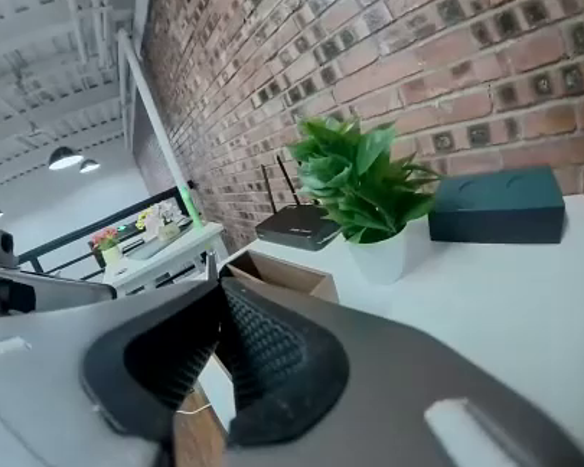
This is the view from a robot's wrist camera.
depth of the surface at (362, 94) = 48.3cm
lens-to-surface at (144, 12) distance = 78.5cm
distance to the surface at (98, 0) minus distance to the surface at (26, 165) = -148.4cm
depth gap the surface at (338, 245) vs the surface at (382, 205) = 24.0cm
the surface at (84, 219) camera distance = 308.1cm
